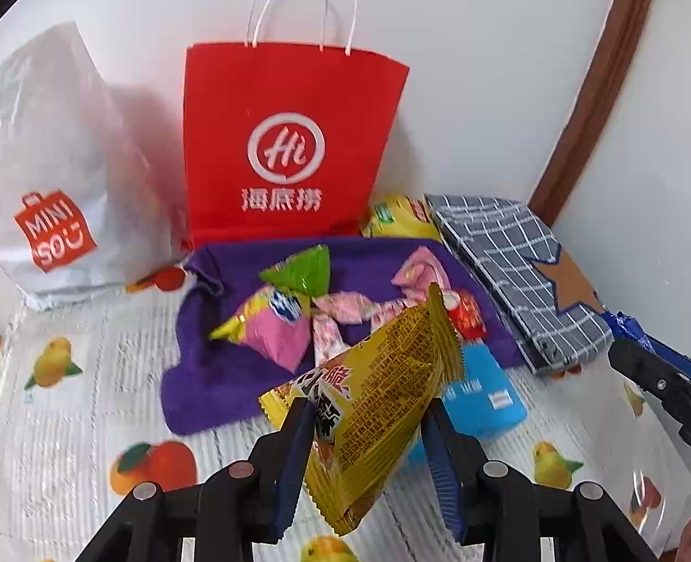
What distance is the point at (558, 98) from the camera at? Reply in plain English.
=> Along the camera's viewing axis, the point at (558, 98) is 48.2 cm out.
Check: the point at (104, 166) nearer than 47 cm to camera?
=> yes
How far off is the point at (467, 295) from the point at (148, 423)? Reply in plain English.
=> From the point at (148, 423) to the point at (467, 295) it is 36.1 cm.
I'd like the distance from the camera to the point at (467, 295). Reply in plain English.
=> The distance from the camera to the point at (467, 295) comes out to 37.0 cm.
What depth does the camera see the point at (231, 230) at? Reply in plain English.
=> By my estimate, the point at (231, 230) is 39.2 cm from the camera.
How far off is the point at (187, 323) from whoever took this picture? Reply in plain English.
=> In camera coordinates, the point at (187, 323) has a depth of 27.9 cm.
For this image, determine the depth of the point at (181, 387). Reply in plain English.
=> The distance from the camera to the point at (181, 387) is 23.1 cm.
